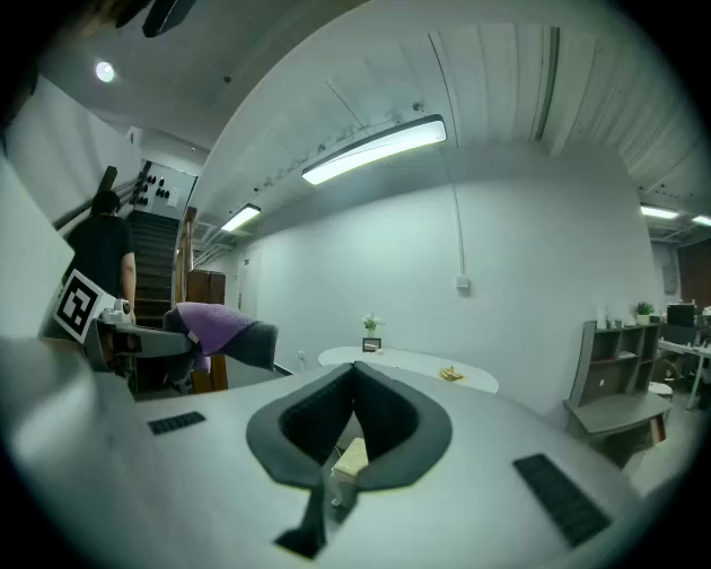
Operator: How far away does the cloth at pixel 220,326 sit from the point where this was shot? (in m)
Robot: 0.18
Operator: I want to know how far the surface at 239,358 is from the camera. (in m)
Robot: 0.19
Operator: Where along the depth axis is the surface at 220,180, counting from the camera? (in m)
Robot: 1.36
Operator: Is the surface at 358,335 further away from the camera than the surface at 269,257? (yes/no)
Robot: No
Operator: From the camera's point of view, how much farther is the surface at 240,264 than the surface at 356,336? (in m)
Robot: 1.65
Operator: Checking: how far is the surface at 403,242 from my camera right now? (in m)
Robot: 1.43
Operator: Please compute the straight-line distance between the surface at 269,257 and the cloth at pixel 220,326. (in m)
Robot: 2.78
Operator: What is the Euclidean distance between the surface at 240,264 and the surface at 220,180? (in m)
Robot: 2.30
